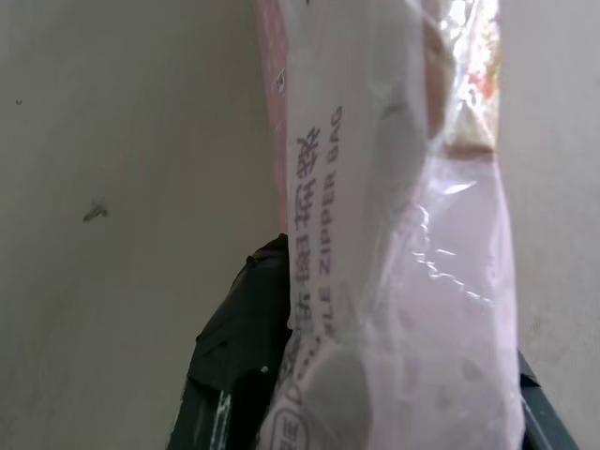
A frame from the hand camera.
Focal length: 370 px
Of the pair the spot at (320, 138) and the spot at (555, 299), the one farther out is the spot at (555, 299).
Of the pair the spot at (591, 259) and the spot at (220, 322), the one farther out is the spot at (591, 259).
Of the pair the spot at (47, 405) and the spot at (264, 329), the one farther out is the spot at (47, 405).
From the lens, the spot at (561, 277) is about 0.103 metres away.
